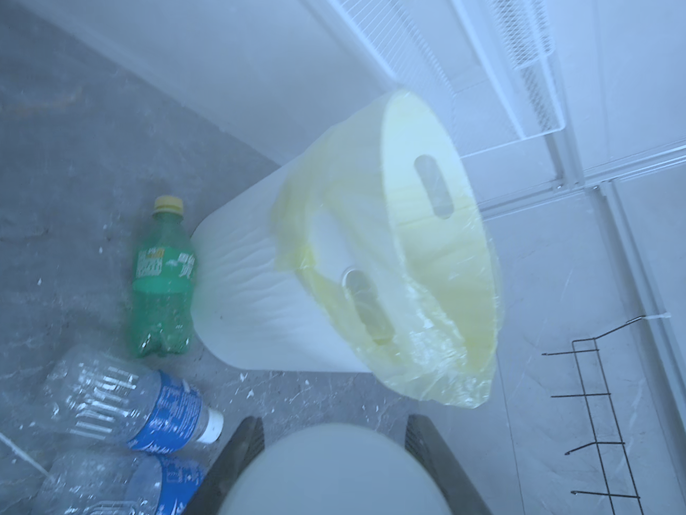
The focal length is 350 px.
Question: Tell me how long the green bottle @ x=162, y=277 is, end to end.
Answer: 161mm

